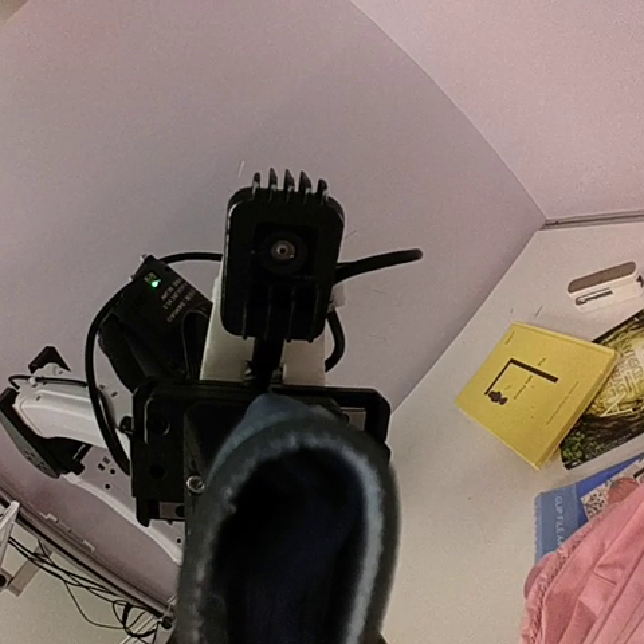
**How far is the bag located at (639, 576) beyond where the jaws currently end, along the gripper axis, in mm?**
42 millimeters.

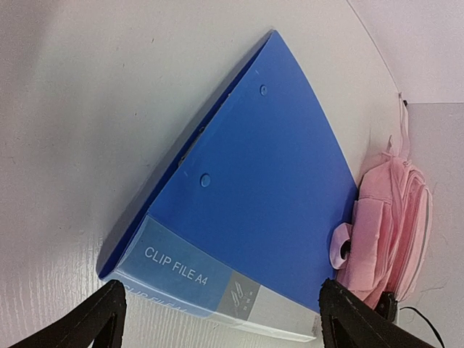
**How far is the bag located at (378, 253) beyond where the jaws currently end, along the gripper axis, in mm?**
149 millimeters.

